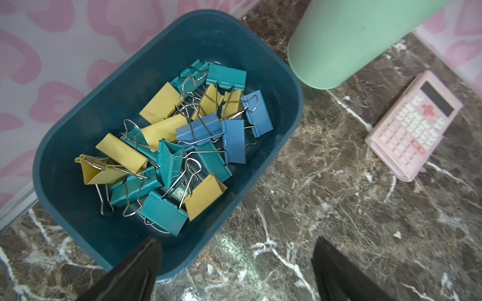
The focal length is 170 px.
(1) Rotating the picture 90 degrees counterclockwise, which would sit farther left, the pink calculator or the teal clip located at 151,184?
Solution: The pink calculator.
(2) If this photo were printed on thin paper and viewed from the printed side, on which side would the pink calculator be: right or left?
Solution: Right.
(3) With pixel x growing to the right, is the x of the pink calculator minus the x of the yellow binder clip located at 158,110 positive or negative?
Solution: Positive.
